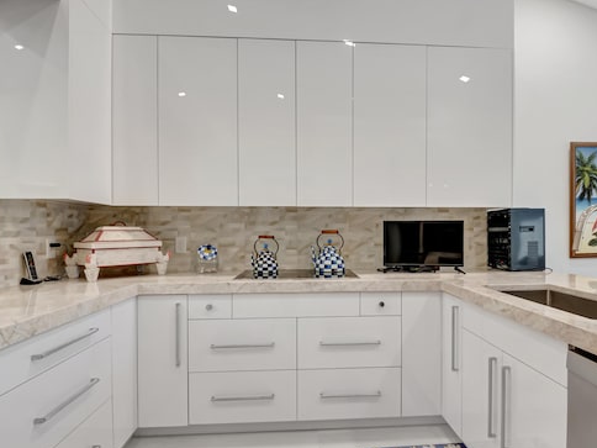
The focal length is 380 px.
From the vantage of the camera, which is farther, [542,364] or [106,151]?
[106,151]

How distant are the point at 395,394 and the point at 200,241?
1.58 metres

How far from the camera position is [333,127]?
2.36m

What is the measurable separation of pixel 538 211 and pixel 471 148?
586 mm

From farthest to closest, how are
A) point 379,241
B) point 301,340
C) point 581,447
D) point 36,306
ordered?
point 379,241 → point 301,340 → point 36,306 → point 581,447

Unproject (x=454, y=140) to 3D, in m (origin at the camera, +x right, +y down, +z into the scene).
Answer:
(0.99, -0.53, 2.37)

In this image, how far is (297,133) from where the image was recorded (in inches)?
92.9

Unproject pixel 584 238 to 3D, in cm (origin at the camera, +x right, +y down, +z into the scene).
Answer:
(215, 11, 274)

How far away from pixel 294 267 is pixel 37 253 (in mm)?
1467

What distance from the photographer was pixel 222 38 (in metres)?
2.35

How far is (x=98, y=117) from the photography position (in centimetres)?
221

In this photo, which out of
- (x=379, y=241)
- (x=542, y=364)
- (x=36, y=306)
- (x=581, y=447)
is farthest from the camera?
(x=379, y=241)

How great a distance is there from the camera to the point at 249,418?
2.08m

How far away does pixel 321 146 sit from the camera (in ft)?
7.76

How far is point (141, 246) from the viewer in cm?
237

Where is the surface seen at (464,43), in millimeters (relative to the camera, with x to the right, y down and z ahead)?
(1043, -1127, 2363)

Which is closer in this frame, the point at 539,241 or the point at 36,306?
the point at 36,306

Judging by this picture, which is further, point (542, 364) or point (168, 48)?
point (168, 48)

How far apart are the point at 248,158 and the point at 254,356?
114cm

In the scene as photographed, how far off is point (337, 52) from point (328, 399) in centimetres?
203

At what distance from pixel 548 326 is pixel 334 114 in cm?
167

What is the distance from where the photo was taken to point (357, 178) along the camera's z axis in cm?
237

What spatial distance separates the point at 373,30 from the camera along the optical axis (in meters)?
2.35
